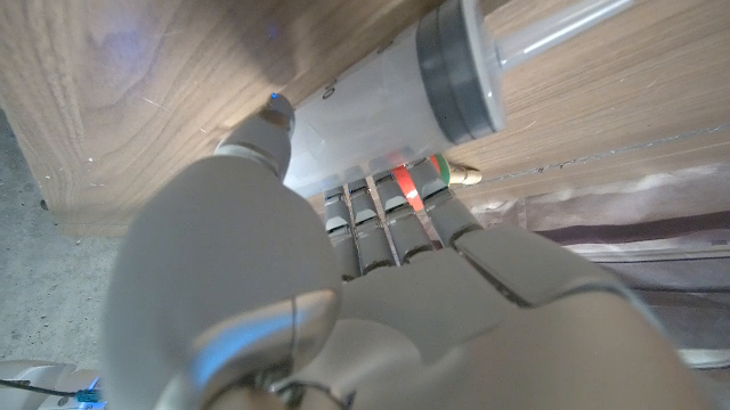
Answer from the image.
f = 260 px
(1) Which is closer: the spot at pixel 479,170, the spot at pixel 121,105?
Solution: the spot at pixel 121,105
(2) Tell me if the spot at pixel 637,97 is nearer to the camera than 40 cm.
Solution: yes
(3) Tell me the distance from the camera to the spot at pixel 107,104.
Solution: 14.2 cm
